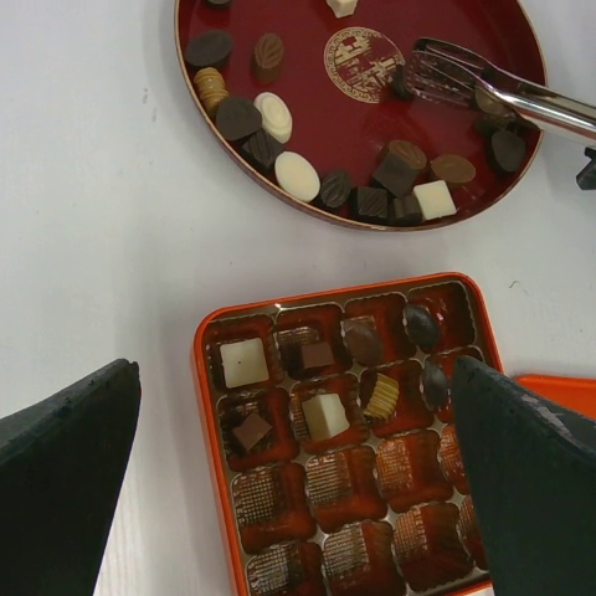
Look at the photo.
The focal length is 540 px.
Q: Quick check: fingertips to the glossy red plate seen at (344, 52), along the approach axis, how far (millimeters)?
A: 343
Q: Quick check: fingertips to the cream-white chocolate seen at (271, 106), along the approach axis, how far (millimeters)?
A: 271
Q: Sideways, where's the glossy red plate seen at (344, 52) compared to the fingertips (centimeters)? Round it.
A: right: 4
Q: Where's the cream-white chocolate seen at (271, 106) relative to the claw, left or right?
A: left
